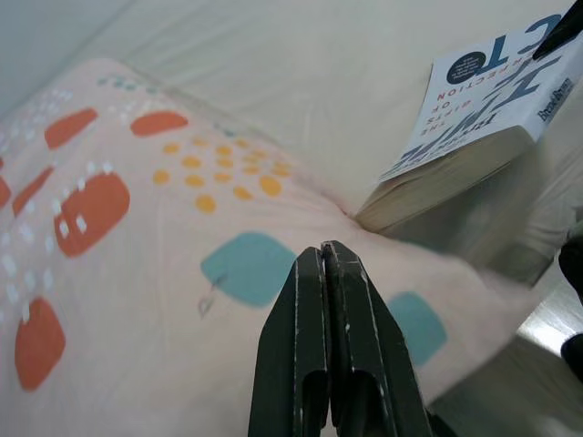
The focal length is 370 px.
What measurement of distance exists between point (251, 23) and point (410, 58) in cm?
27.5

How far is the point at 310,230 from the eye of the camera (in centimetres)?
24.1

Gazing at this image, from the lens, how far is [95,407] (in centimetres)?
21.4

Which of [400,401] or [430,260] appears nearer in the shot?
[400,401]

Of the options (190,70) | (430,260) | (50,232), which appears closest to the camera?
(430,260)

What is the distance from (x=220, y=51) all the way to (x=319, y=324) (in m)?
0.559

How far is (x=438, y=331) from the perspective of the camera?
0.719 ft

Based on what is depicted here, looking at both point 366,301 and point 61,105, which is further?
point 61,105

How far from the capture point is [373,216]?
0.876 ft

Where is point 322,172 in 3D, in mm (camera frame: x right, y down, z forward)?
(27, -43, 368)

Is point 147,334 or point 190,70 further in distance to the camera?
point 190,70

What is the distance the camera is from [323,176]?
365 millimetres

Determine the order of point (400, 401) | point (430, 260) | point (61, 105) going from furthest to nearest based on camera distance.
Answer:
point (61, 105) > point (430, 260) > point (400, 401)

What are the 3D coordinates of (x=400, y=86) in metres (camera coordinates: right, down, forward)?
(0.106, -0.132, 0.379)

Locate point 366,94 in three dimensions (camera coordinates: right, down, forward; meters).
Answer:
(0.074, -0.128, 0.392)

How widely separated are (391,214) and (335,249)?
17.1cm

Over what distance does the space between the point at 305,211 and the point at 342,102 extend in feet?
0.634

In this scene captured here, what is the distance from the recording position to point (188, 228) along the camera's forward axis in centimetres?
24.1

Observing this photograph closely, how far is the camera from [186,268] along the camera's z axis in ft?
0.748

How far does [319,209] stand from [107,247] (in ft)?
0.476

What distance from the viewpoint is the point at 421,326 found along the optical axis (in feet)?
0.716

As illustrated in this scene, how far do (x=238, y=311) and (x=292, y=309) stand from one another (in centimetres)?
14.2

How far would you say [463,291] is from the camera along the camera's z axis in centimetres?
22.5
